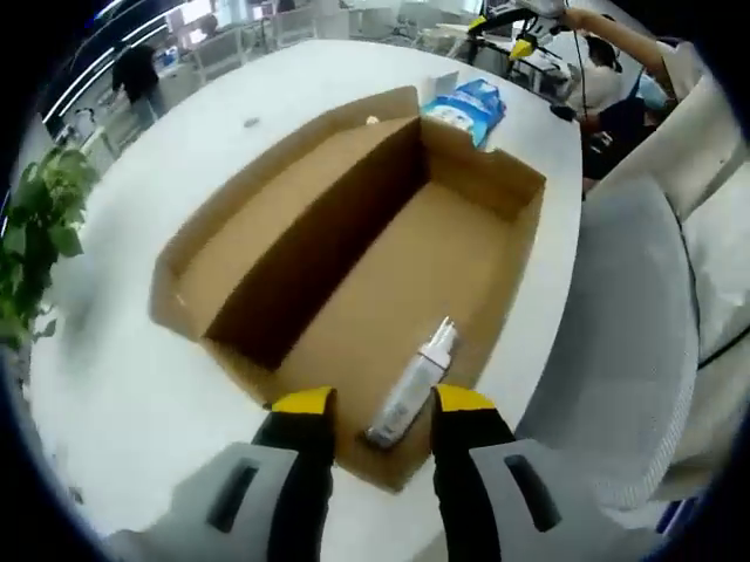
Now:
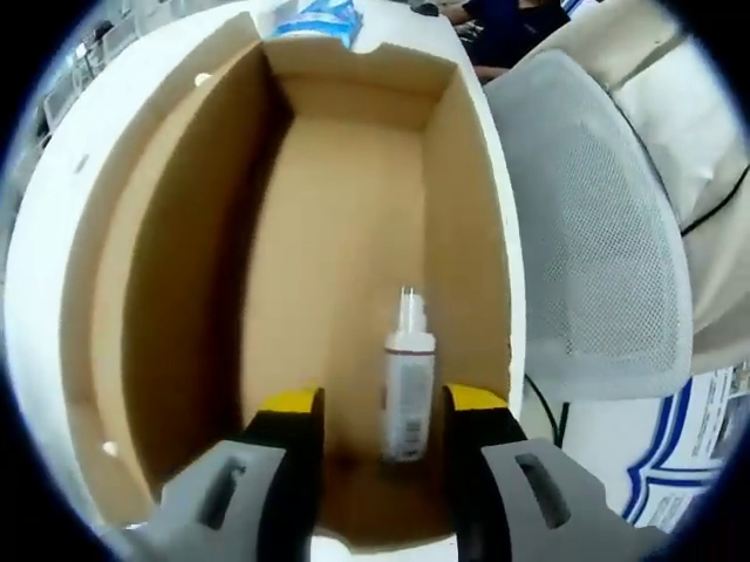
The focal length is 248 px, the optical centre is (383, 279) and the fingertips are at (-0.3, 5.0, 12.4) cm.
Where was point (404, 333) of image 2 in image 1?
[433, 345]
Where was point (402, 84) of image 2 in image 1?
[505, 184]
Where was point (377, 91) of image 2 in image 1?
[488, 183]
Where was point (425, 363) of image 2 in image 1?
[435, 373]
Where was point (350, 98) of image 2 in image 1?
[469, 182]
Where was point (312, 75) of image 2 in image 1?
[447, 155]
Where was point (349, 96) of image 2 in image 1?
[468, 180]
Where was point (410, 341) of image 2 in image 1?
[434, 352]
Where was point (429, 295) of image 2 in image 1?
[462, 333]
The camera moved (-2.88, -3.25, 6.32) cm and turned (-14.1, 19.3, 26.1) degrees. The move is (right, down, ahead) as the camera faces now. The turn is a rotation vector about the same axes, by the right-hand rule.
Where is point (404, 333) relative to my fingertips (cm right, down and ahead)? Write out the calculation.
Same point in image 1: (433, 345)
Lens distortion: small
Corrected for the turn = (433, 345) rotated by (14.1, -19.3, -26.1) degrees = (360, 274)
Disparity in y = 274 - 333 = -59 px
Pixels from centre = 274 - 279 = -5 px
Depth = (focal length * move down - pixels from centre * move ahead) / disparity = (248 * (-3.25) - (-5) * 6.32) / (-59) = (-806 - (-31.6)) / (-59) = -774.4 / (-59) = 13.1 cm
Right of the camera = (x - centre x) * depth / focal length = (404 - 383) * 13.1 / 248 = 1.1 cm
Down from the camera = (y - centre y) * depth / focal length = (333 - 279) * 13.1 / 248 = 2.9 cm
From the fingertips = (right, down, depth) - fingertips = (1.1, 2.9, 13.1) - (-0.3, 5.0, 12.4) = (1.4, -2.1, 0.7) cm
Between the fingers? no
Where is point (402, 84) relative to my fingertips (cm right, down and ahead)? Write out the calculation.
Same point in image 1: (505, 184)
Lens distortion: too large to triangulate
Depth by eye ≈ 15.5 cm
Right of the camera ≈ 1.5 cm
Down from the camera ≈ -15.7 cm
From the fingertips = (right, down, depth) - fingertips = (1.5, -15.7, 15.5) - (-0.3, 5.0, 12.4) = (1.8, -20.7, 3.1) cm
Between the fingers? no
